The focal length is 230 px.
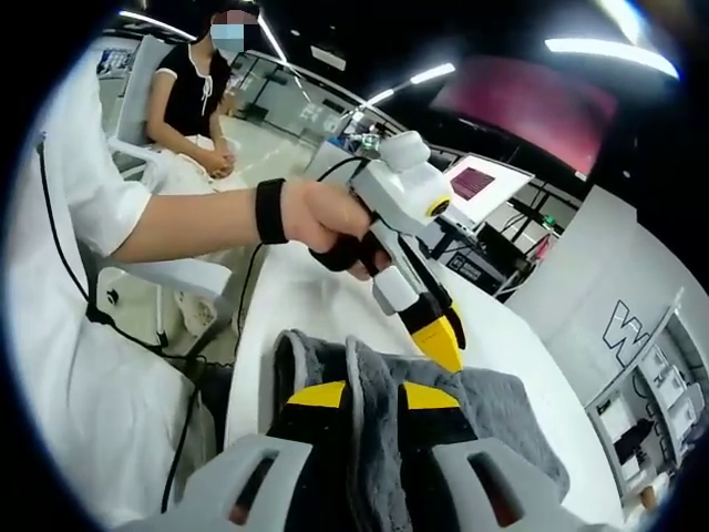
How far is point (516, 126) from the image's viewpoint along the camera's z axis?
432 millimetres

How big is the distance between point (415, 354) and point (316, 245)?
0.154 meters

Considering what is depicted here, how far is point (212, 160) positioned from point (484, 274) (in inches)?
101.58

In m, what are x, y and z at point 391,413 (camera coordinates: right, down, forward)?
(0.015, 0.087, 0.129)

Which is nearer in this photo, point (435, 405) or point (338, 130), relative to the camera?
point (435, 405)

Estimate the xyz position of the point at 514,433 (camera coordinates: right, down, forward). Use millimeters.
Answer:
(163, 175, 177)

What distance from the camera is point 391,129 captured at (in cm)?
474.8

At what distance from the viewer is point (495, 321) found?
1.831ft

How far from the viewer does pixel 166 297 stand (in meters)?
0.692

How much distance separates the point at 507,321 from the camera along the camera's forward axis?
0.670m

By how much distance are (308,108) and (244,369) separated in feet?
20.285

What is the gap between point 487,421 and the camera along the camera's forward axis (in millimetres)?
179

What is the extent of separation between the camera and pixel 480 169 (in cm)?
62.3

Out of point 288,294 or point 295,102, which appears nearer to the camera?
point 288,294

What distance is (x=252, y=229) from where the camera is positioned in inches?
7.58

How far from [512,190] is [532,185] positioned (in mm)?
3936

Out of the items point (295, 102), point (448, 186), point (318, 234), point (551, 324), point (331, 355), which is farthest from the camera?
point (295, 102)

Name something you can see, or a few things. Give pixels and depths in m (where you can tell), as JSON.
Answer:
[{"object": "white sleeve", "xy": [89, 188]}, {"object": "seated person", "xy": [205, 94]}, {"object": "towel", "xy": [487, 410], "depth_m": 0.191}]
